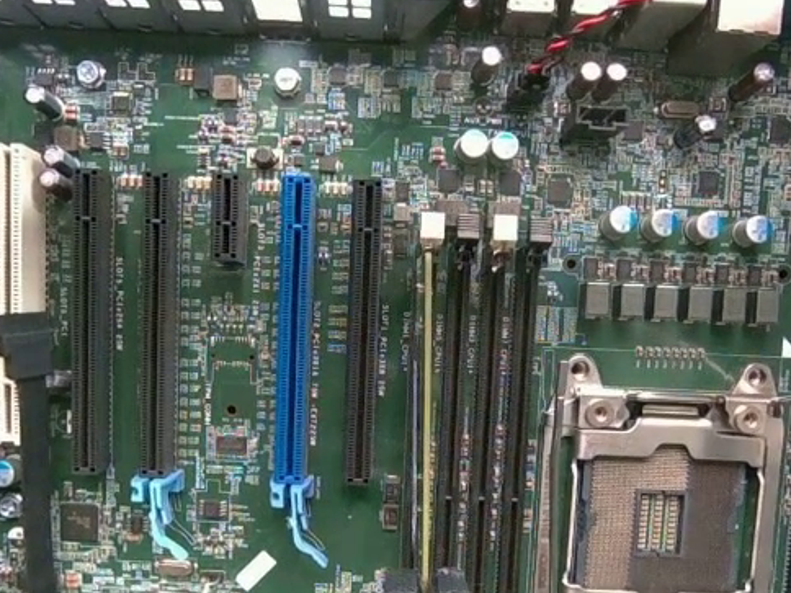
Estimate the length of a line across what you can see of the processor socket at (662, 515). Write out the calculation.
Actual size ≈ 7.8 cm
Edges: (540, 508), (777, 523)
Size in pixels = √((777 - 540)² + (523 - 508)²) = 237 px
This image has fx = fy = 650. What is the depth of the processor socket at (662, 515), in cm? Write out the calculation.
Distance from the camera = focal length × actual size / size in pixels = 650 × 7.8 / 237 = 21.4 cm
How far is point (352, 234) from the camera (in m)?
0.20
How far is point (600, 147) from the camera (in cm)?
19.8
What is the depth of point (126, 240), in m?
0.20
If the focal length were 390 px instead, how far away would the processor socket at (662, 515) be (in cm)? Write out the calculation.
Distance from the camera = focal length × actual size / size in pixels = 390 × 7.8 / 237 = 12.8 cm
